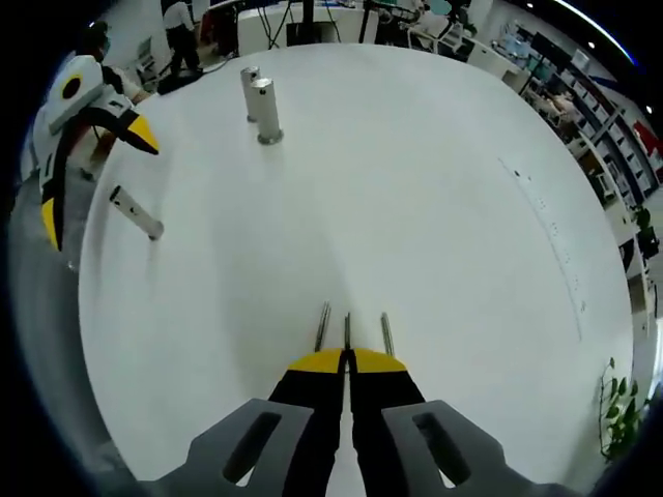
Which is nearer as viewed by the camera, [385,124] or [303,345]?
[303,345]

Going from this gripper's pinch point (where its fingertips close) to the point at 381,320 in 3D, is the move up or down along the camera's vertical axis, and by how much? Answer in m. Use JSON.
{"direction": "up", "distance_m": 0.019}

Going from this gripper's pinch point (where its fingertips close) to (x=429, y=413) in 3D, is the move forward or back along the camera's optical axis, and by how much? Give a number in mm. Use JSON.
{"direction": "back", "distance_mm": 77}

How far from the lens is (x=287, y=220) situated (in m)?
0.154

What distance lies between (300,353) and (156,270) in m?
0.131

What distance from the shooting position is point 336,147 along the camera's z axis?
0.186 meters

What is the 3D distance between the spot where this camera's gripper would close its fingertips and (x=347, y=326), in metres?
0.017

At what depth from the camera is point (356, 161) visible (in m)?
0.182

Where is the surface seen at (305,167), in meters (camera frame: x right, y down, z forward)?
(-0.031, -0.073, 0.174)

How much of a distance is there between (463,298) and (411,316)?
0.046 metres

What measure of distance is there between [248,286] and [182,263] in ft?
0.195

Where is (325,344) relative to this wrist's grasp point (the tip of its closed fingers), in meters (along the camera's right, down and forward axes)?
(-0.014, -0.006, 0.001)

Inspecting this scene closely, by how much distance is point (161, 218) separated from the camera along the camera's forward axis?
14.4cm

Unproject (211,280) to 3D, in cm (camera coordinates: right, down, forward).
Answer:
(-9.0, 1.9, 13.2)

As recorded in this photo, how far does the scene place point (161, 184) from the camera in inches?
6.18

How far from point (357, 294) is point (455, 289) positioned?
0.244 ft

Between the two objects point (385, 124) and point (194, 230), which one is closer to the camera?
point (194, 230)

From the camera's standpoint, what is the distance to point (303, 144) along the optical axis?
0.185 meters

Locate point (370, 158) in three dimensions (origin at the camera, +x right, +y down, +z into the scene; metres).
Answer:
(0.026, -0.085, 0.185)

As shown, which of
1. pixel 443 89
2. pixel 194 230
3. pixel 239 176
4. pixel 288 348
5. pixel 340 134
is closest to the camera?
pixel 288 348

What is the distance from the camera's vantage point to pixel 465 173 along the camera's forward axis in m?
0.195

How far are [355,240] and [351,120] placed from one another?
14.3 cm

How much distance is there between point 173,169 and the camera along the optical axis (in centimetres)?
16.5

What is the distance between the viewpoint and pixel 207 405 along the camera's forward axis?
0.100 meters

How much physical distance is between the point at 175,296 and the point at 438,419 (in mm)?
169

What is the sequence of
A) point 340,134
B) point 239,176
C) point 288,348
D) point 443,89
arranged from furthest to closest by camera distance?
point 443,89
point 340,134
point 239,176
point 288,348

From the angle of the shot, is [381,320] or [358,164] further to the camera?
[358,164]
